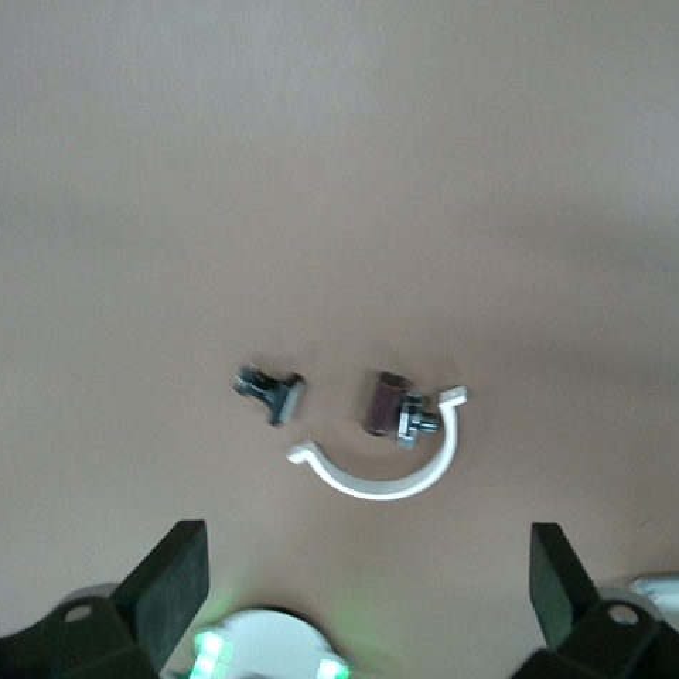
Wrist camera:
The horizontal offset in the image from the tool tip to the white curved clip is 1.3 centimeters right.
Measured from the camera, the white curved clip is 59.1 centimeters away.
